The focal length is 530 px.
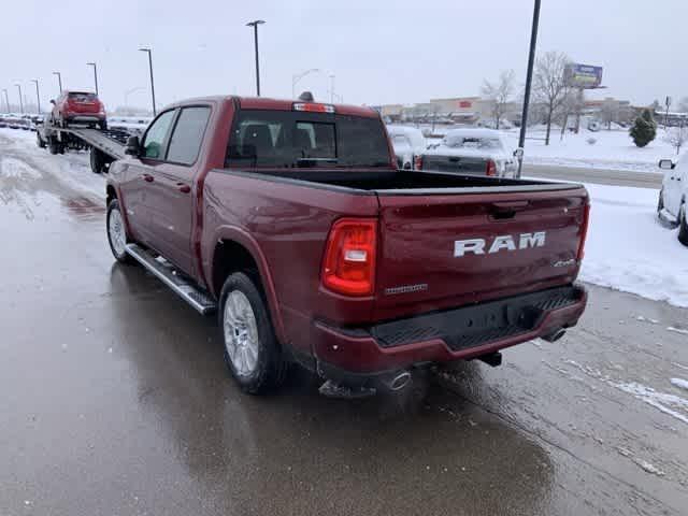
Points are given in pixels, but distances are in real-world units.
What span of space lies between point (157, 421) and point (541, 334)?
2.47 meters

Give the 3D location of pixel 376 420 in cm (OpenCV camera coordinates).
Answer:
(21, 105, 343)

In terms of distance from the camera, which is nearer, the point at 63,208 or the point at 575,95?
the point at 63,208

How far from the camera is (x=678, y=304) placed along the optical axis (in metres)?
5.62

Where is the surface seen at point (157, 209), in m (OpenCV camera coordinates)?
(-1.76, -0.46, 5.04)

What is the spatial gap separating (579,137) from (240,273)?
206ft

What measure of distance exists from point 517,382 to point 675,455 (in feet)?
3.54

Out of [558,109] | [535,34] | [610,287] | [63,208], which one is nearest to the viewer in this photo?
[610,287]

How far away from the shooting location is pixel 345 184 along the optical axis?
15.8ft

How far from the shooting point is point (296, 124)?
4477 millimetres

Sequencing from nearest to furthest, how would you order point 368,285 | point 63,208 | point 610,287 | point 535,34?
1. point 368,285
2. point 610,287
3. point 63,208
4. point 535,34

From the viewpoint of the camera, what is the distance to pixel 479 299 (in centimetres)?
315

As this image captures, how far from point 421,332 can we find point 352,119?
8.56 feet

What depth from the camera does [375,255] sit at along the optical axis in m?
2.62

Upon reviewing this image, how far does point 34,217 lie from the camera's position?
31.8ft

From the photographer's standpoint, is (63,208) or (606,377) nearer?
(606,377)

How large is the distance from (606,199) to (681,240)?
5410mm

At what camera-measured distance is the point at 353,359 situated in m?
2.68

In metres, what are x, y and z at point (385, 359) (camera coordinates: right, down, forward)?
(0.21, 0.51, 2.70)

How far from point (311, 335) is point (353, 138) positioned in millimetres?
2503

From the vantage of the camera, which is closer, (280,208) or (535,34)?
(280,208)

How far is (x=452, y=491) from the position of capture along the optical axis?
2.78m

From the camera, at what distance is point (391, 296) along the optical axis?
274 cm
